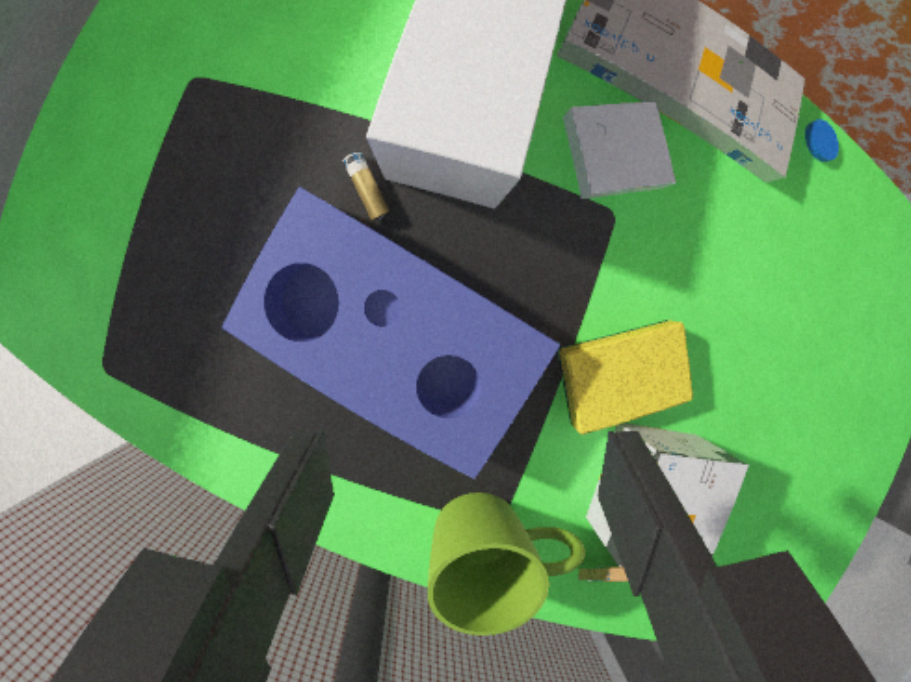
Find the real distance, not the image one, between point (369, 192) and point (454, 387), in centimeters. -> 14.8
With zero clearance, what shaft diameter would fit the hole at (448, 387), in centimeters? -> 4.0
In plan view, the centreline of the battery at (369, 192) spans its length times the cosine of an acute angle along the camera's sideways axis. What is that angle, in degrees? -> 64
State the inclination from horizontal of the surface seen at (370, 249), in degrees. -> 0
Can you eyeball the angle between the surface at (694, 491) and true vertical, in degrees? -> 90
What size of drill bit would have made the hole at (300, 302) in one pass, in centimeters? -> 4.9
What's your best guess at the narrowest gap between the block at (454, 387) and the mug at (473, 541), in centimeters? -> 3.1
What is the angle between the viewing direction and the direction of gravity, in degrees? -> 8
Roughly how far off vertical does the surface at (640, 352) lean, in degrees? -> 90
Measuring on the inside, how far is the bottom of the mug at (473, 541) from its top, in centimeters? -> 7.9
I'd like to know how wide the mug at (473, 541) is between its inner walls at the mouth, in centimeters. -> 7.2
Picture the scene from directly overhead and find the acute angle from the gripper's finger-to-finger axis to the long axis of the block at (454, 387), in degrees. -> 31
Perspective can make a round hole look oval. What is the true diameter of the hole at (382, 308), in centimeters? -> 2.3
